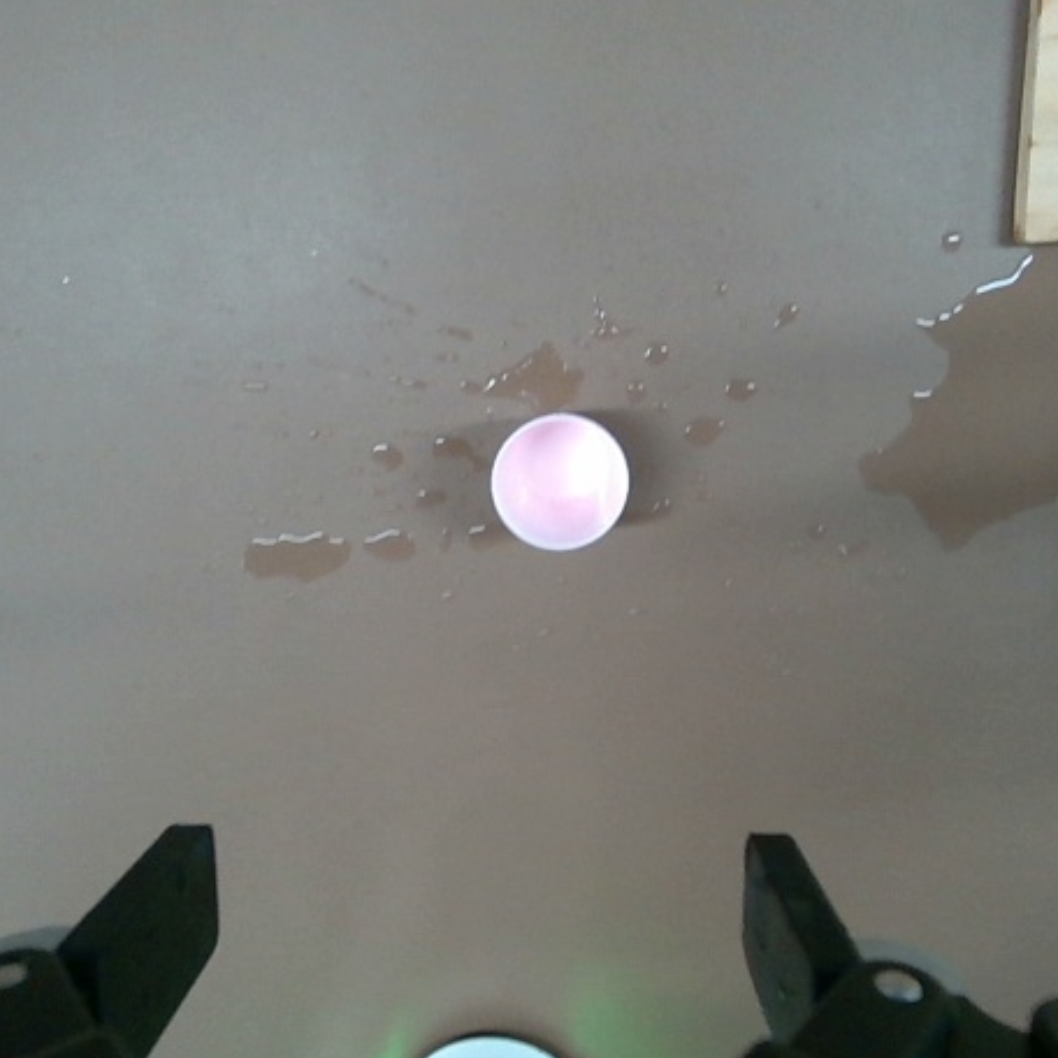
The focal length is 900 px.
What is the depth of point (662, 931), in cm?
68.7
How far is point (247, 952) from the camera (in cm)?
69.9
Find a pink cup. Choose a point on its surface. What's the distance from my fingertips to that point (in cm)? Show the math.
Where the fingertips would meet: pixel (482, 883), depth ≈ 16.4 cm
Pink cup: pixel (560, 476), depth ≈ 54.3 cm
Ahead = object depth - fingertip depth = 54.3 - 16.4 = 37.9 cm
Right of the fingertips ≈ 2.3 cm
Down from the fingertips ≈ -10.2 cm
Straight-line distance = √(ahead² + right² + down²) = √(37.9² + 2.3² + (-10.2)²) = 39.3 cm
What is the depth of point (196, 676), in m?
0.635
